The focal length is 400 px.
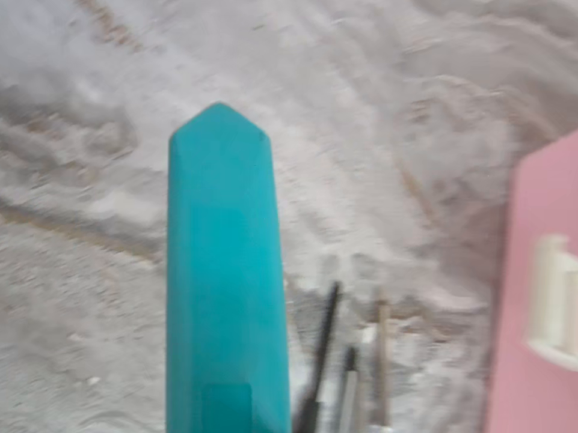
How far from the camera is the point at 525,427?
237mm

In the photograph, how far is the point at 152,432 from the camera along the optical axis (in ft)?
0.610

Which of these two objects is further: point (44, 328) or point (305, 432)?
point (305, 432)

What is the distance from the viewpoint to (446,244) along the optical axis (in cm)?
28.8

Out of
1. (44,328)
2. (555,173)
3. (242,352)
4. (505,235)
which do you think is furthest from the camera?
(505,235)

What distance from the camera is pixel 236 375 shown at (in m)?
0.083

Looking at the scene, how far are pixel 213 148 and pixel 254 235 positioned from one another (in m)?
0.021

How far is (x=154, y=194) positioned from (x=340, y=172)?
119 mm

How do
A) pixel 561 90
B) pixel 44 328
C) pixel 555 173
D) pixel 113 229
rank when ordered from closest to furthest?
pixel 44 328
pixel 113 229
pixel 555 173
pixel 561 90

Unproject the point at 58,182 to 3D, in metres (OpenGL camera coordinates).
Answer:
(-0.122, 0.017, -0.199)

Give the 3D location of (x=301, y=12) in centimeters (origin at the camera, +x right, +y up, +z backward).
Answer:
(0.6, 12.8, -29.0)

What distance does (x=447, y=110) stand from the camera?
1.044 ft

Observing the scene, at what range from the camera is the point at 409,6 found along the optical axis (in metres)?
0.331

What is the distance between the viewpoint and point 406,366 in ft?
0.830

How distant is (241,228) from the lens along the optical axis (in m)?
0.089

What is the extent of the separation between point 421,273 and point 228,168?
0.212m

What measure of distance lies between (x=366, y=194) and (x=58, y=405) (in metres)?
0.210

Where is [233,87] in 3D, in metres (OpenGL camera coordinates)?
(-0.036, 0.073, -0.255)

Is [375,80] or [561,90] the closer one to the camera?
[375,80]

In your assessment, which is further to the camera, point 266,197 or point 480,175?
point 480,175

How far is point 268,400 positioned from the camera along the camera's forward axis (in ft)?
0.274

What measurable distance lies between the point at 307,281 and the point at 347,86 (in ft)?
0.426

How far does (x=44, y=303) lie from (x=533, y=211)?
0.300 m
